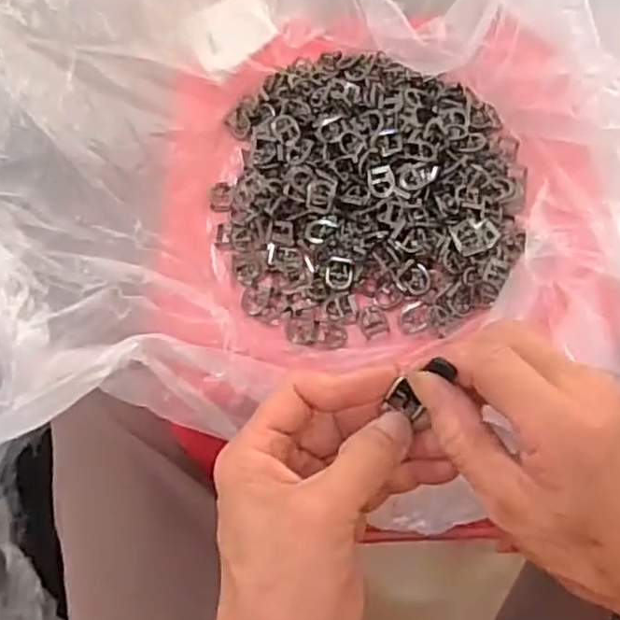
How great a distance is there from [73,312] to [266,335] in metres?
0.110

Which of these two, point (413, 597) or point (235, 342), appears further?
point (413, 597)

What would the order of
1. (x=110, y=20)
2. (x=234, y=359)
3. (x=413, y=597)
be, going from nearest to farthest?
(x=234, y=359) → (x=110, y=20) → (x=413, y=597)

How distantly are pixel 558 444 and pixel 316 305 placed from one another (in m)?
0.218

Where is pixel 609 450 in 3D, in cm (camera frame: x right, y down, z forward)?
(9.9, 4.6, 22.3)

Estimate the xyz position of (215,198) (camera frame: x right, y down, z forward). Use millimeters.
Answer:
(-61, -76, 458)

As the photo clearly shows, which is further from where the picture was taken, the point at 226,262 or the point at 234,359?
the point at 226,262

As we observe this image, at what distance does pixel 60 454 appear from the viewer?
1.710 ft

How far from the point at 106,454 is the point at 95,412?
31 millimetres

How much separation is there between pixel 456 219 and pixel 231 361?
162 millimetres

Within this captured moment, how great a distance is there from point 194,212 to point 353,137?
115mm

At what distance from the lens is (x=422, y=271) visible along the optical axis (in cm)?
41.5

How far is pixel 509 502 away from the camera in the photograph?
0.799 ft

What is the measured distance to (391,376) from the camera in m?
0.289

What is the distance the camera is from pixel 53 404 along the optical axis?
348 mm

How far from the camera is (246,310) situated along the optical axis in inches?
16.74

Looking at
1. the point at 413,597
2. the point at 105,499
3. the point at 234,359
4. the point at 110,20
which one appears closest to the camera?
the point at 234,359

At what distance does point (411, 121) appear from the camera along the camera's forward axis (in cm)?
44.1

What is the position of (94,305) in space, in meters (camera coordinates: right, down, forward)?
(-0.108, -0.004, 0.365)

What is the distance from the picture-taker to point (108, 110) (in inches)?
16.43

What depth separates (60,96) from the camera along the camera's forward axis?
0.399 m

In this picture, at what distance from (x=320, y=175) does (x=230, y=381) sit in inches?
5.90
